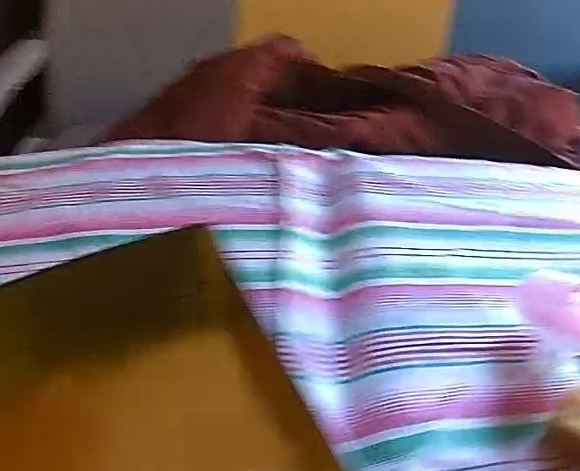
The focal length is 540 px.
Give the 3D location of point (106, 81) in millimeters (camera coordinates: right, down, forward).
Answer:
(-355, -297, 952)

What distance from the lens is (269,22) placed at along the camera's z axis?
909 mm

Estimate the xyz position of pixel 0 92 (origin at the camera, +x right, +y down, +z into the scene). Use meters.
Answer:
(-0.484, -0.250, 0.772)

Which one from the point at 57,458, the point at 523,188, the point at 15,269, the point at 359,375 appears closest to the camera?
the point at 57,458

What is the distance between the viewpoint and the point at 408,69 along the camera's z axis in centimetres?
63.0

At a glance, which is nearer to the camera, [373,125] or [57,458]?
[57,458]

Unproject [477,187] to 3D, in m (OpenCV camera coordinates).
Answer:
(0.167, -0.046, 0.464)

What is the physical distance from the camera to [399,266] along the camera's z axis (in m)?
0.37

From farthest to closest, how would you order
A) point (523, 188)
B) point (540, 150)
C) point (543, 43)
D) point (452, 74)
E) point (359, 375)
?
point (543, 43) → point (452, 74) → point (540, 150) → point (523, 188) → point (359, 375)

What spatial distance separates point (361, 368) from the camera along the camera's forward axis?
1.006 feet

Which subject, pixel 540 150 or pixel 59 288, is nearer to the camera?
pixel 59 288

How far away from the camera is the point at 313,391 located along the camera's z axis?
29.8 centimetres

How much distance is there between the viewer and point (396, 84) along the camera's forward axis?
59.8cm

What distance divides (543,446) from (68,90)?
995mm

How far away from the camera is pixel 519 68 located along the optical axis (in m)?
0.64

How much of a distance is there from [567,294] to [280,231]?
210 mm

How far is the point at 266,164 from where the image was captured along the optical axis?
0.48 meters

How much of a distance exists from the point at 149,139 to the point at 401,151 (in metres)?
0.28

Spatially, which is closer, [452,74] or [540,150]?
[540,150]

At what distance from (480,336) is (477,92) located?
1.226 feet

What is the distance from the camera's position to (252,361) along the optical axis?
0.988 feet

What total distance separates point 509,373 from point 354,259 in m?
0.14

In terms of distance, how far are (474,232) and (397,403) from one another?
184mm
